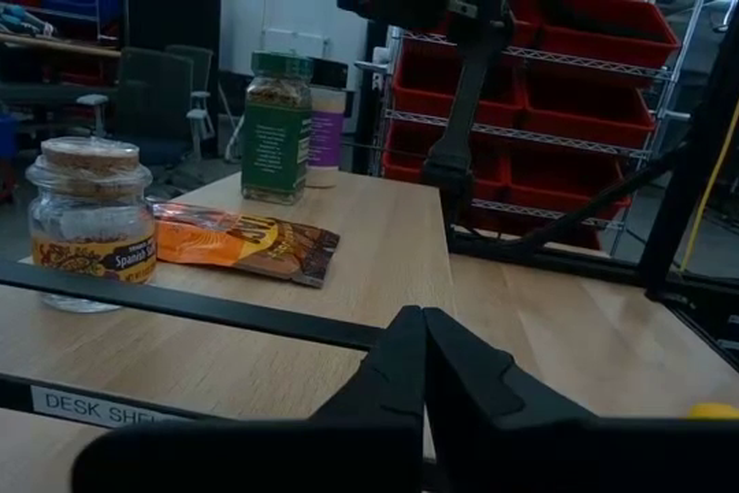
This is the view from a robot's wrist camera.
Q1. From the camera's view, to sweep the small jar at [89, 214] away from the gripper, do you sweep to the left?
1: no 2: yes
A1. 2

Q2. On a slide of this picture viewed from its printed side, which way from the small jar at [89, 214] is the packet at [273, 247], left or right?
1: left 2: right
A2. 2

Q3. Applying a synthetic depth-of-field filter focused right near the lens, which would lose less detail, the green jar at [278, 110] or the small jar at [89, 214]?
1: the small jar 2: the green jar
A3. 1

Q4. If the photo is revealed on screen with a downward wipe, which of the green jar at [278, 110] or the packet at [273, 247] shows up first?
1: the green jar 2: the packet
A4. 1

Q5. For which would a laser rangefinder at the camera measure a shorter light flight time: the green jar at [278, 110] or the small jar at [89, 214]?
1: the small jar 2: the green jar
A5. 1

